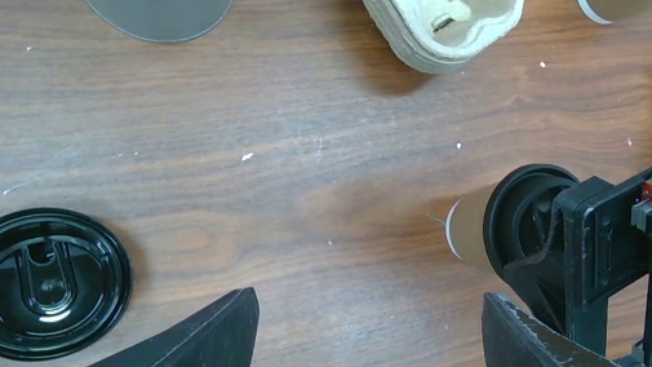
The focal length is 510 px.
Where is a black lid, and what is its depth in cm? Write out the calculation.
Pixel: (53, 272)
Opposite edges: (53, 209), (53, 357)
Size in the image = 357 - 209 = 148 px
Real size ~ 8.8 cm
Distance = focal length * real size / size in the image = 510 * 8.8 / 148 = 30.3 cm
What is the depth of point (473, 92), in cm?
43.5
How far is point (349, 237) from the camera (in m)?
0.395
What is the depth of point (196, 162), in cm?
35.8
